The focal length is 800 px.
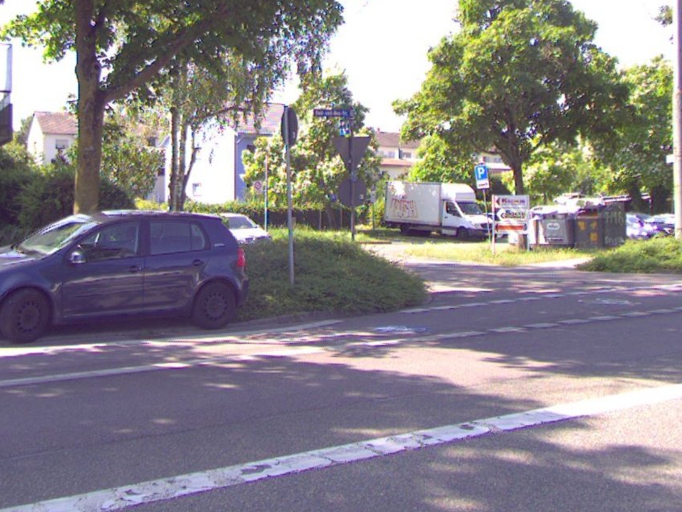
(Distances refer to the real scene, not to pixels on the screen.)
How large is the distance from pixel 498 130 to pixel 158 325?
23.0 metres

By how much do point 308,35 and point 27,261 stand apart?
14821 mm

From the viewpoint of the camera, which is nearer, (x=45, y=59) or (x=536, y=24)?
(x=45, y=59)

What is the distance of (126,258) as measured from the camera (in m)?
9.68

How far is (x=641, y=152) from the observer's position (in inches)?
2550

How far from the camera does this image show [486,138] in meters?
31.7

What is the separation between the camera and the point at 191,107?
22.0 meters

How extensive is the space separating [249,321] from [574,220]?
25310 mm

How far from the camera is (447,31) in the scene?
29424 millimetres

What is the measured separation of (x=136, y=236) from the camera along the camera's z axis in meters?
9.84

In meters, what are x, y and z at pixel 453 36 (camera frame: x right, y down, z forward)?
(3.85, -7.36, 28.45)

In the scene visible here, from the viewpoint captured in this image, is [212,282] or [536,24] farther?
[536,24]

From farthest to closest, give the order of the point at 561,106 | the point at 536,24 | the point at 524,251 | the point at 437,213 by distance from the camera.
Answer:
the point at 437,213
the point at 561,106
the point at 536,24
the point at 524,251

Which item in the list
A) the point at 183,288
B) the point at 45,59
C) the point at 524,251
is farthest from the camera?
the point at 524,251

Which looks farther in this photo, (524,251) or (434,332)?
(524,251)

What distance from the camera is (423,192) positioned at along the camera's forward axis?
4781cm

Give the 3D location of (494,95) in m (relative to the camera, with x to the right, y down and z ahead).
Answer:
(5.38, -5.59, 29.75)

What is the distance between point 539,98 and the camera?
101ft

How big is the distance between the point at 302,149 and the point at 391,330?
34652 millimetres

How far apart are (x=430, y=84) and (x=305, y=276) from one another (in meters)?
17.8

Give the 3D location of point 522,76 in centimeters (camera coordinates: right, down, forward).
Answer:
(678, -662, 3173)

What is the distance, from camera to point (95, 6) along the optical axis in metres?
12.5

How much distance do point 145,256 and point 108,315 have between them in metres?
0.99
